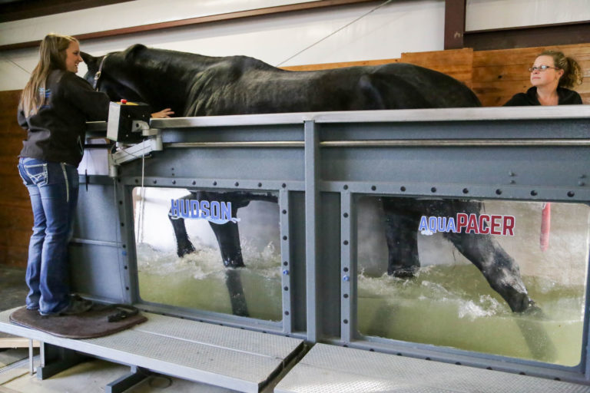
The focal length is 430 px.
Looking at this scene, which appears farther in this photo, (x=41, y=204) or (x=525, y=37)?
(x=525, y=37)

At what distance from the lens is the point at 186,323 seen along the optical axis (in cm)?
220

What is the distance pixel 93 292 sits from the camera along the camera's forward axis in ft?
8.63

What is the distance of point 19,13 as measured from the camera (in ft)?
18.5

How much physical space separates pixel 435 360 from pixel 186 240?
1.37 m

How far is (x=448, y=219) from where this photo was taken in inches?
70.1

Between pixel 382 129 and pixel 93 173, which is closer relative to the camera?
pixel 382 129

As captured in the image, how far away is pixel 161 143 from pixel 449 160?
138 centimetres

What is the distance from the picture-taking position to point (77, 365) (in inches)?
95.8

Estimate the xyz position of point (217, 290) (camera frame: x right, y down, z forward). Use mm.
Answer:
(-415, 506, 2336)

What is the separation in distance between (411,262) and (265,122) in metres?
0.89

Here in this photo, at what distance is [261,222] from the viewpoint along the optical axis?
2156 mm

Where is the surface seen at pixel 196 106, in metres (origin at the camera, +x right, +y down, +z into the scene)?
(-0.67, -0.61, 2.96)

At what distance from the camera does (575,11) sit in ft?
10.7

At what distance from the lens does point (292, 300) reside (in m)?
2.04

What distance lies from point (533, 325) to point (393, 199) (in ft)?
2.50

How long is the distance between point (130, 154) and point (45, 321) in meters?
0.95

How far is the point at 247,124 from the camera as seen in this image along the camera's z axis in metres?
1.96

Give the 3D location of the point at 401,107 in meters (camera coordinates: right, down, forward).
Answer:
(0.58, -0.48, 2.36)

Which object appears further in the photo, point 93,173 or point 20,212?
point 20,212

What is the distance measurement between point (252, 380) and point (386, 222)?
861 millimetres

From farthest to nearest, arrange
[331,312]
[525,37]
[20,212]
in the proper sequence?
1. [20,212]
2. [525,37]
3. [331,312]

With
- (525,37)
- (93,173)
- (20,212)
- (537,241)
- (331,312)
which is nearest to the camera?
(537,241)
